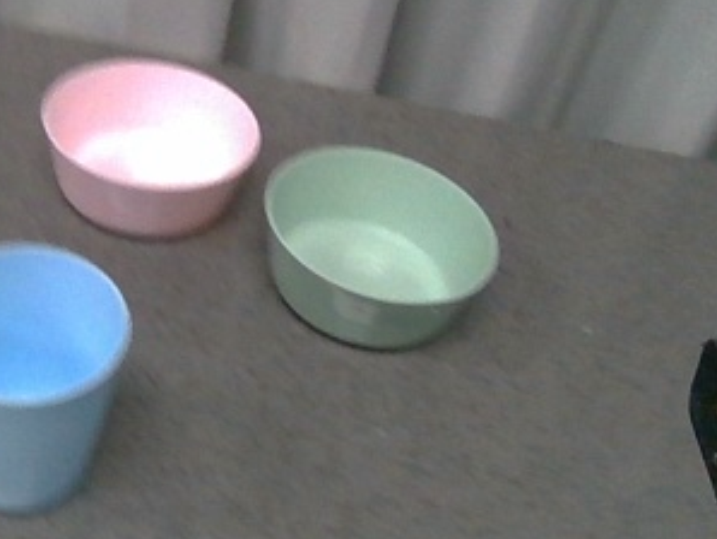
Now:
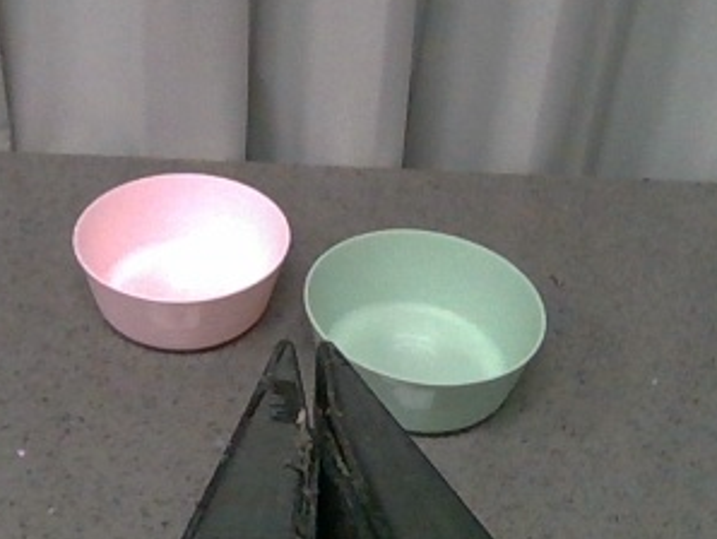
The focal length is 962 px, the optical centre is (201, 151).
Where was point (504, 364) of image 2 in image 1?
[447, 292]
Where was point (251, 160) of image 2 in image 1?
[227, 63]
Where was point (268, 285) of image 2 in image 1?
[230, 185]
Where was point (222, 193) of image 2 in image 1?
[196, 91]
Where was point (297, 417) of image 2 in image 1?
on the gripper
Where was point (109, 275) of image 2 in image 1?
[73, 152]
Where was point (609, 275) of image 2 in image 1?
[559, 225]
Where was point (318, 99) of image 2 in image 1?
[303, 13]
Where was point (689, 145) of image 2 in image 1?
[654, 114]
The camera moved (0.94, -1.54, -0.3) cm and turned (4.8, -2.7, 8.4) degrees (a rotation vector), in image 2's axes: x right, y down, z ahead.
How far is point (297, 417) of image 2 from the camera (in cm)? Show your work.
Match in image 1: it moves with the camera, so can't triangulate
Estimated depth ≈ 8.6 cm
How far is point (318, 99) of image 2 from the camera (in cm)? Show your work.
Match in image 1: (303, 13)
Lens distortion: small
Corrected for the turn = (303, 13) rotated by (-4.8, 2.7, -8.4) degrees = (332, 77)
Shift in y = 77 − 99 = -22 px
Pixels from centre = 77 − 151 = -74 px
Depth = (focal length × move down − pixels from centre × move ahead) ÷ shift = (962 × (-1.54) − (-74) × (-0.3)) ÷ (-22) = (-1481.48 − 22.2) ÷ (-22) = -1503.68 ÷ (-22) = 68.3 cm
